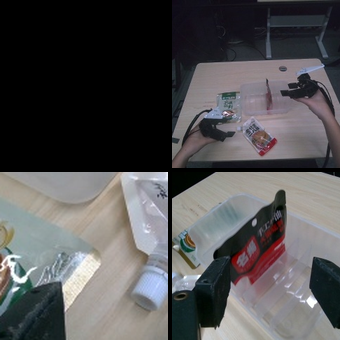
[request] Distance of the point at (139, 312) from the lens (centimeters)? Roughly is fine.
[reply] about 16 centimetres
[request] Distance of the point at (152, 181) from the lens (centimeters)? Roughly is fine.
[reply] about 19 centimetres
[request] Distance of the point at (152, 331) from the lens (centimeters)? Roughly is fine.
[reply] about 15 centimetres
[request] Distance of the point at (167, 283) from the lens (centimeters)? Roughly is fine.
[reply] about 15 centimetres
